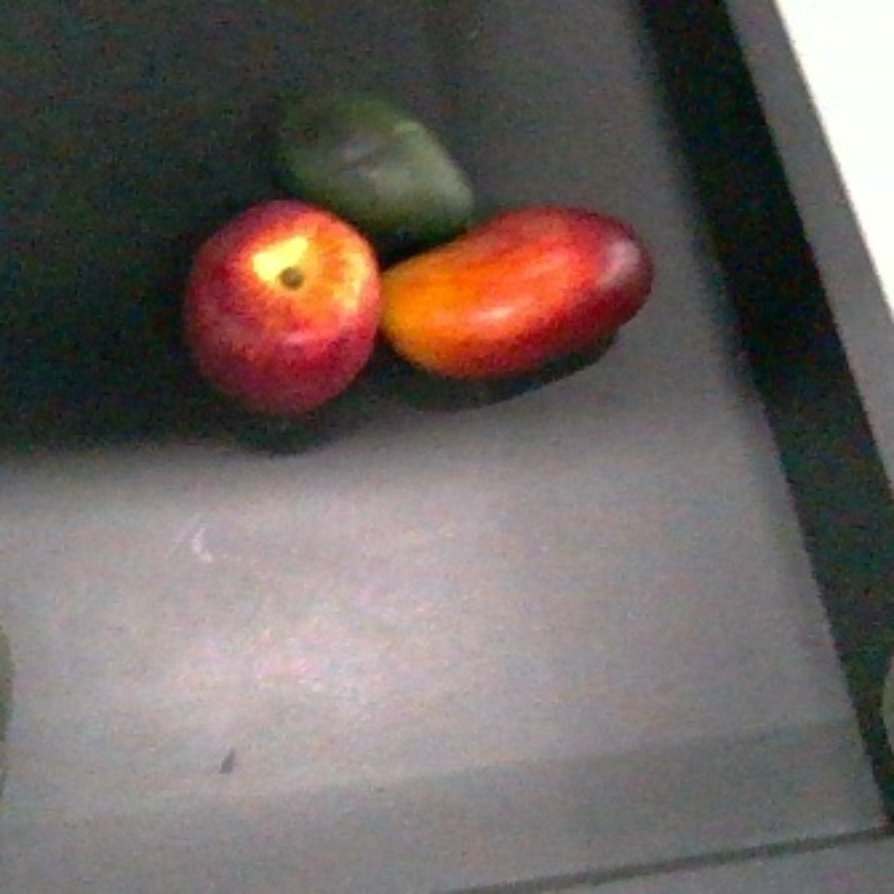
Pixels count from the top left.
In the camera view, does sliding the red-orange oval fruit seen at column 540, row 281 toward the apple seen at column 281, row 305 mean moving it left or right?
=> left
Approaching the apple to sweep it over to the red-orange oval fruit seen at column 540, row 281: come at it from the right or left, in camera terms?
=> left
